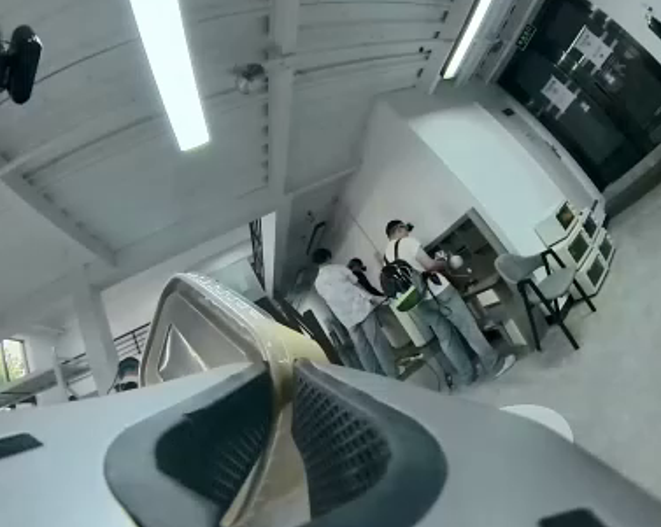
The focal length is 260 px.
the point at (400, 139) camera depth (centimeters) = 293
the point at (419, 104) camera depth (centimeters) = 297
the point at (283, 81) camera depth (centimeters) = 177
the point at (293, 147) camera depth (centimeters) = 285
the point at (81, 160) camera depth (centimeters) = 139
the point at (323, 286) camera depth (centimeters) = 327
